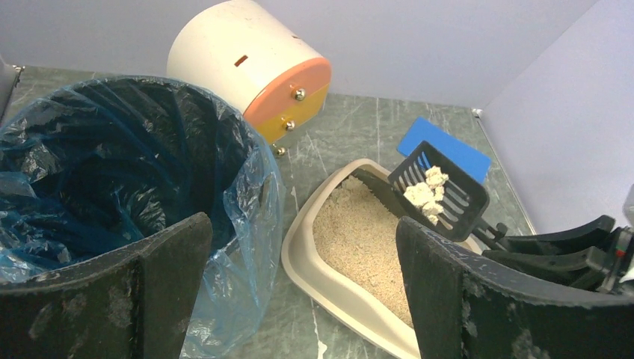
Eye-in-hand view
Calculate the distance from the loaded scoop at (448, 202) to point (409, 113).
0.528 m

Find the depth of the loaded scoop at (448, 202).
0.414 m

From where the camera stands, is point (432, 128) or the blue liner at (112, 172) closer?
the blue liner at (112, 172)

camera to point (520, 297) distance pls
0.060 m

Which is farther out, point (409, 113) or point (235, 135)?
point (409, 113)

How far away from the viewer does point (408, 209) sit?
0.382 m

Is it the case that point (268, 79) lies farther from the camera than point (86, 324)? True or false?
true

